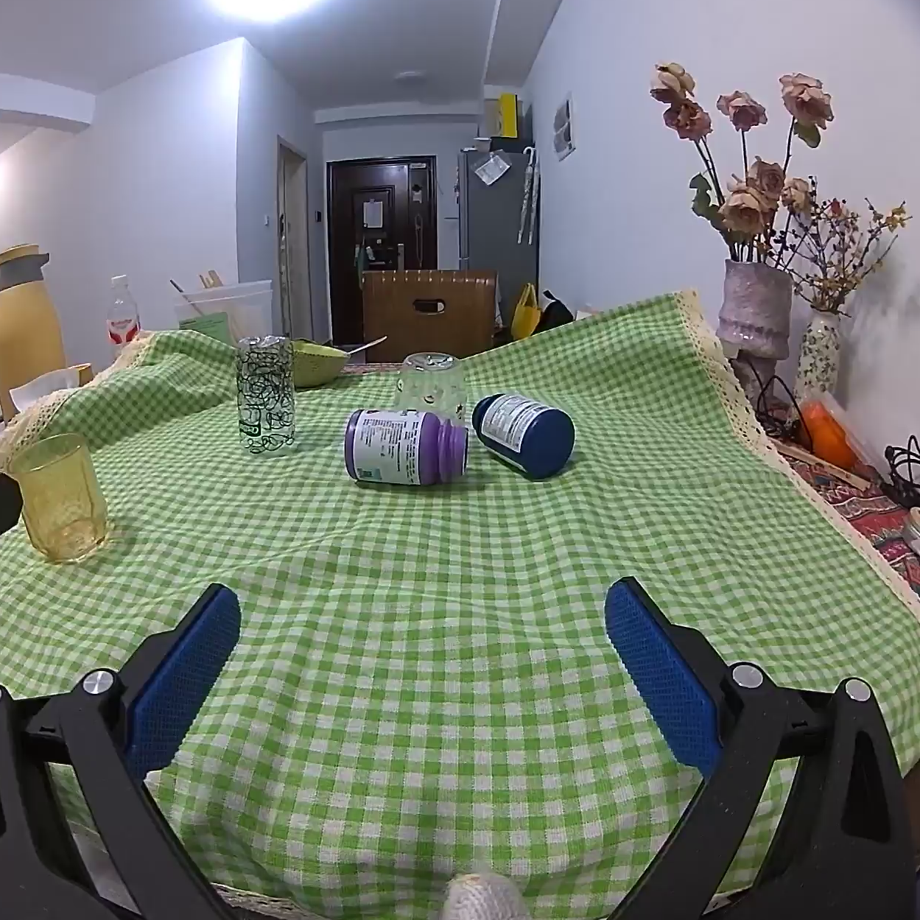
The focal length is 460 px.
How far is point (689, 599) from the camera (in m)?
0.232
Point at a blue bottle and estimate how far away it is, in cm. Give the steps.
Position in the image: (530, 435)
Endpoints: (510, 464), (534, 401)
Size in pixels = sqrt((534 - 510)**2 + (464 - 401)**2) = 67 px
Physical size ~ 6.0 cm
Distance = focal length * physical size / size in pixels = 460 * 6.0 / 67 = 41.2 cm
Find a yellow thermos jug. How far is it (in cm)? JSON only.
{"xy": [40, 345], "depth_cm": 48.5}
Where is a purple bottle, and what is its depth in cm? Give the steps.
Position in the image: (387, 446)
Endpoints: (345, 446), (467, 449)
Size in pixels = sqrt((467 - 345)**2 + (449 - 446)**2) = 122 px
Physical size ~ 10.0 cm
Distance = focal length * physical size / size in pixels = 460 * 10.0 / 122 = 37.7 cm
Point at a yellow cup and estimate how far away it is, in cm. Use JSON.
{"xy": [64, 509], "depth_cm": 25.8}
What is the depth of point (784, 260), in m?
0.490
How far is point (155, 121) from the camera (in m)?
2.055
